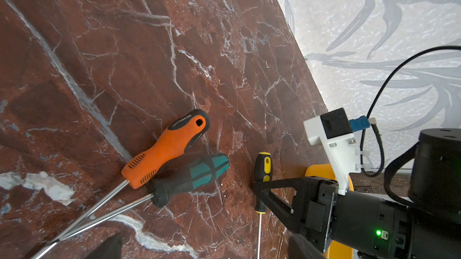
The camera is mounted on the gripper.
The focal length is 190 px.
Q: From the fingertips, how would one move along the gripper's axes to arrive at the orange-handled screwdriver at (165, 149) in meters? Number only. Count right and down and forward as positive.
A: (-0.035, -0.002, +0.087)
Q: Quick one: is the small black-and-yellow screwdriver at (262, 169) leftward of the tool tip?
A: No.
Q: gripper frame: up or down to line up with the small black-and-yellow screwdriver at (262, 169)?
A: down
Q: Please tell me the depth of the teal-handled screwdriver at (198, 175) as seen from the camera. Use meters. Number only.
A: 0.188
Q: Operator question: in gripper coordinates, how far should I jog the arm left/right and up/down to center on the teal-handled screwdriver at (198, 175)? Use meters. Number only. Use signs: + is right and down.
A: (-0.005, +0.027)
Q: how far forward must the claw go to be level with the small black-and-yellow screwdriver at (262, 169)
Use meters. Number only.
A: 0.163
